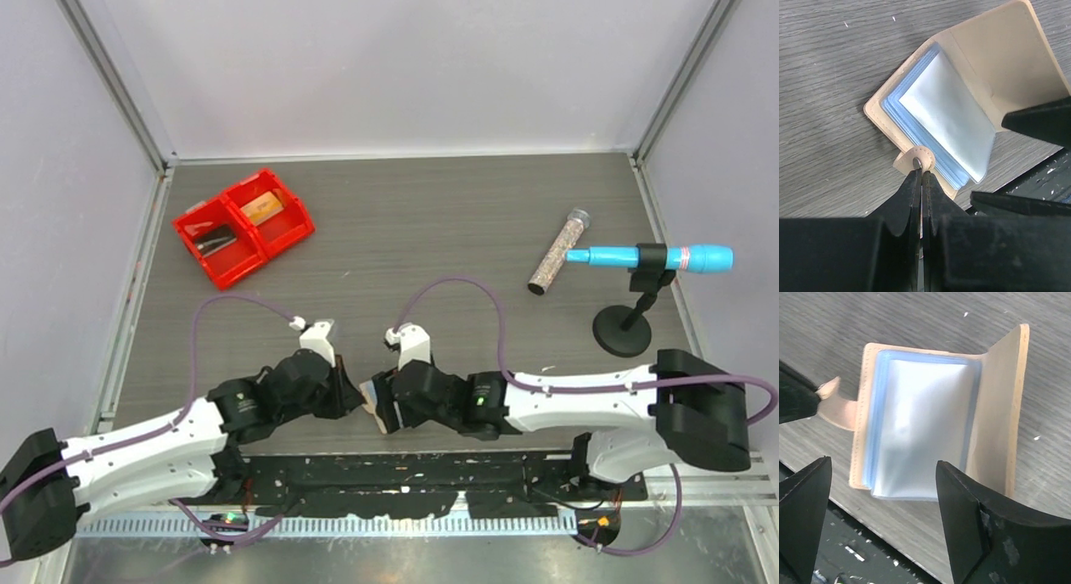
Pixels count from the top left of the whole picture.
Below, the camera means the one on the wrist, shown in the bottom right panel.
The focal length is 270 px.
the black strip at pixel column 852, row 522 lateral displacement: left 25 millimeters
